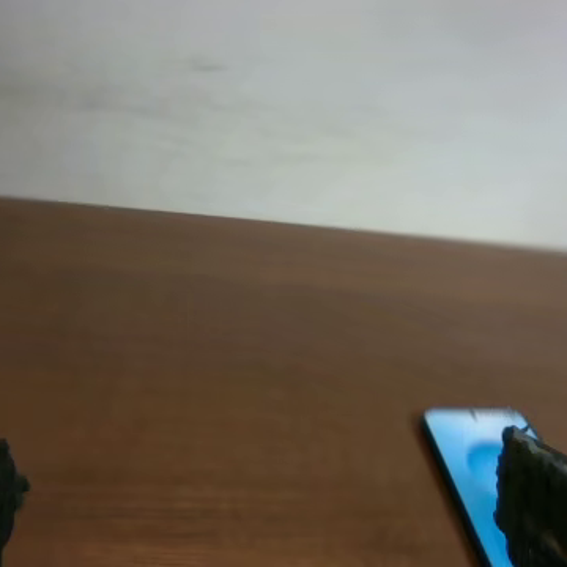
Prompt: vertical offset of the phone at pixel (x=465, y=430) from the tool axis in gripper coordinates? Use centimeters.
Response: 16 cm down.

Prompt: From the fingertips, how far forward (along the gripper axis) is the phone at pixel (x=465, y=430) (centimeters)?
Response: 19 cm forward.

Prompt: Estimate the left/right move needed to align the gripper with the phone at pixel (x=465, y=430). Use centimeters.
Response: 14 cm to the right.

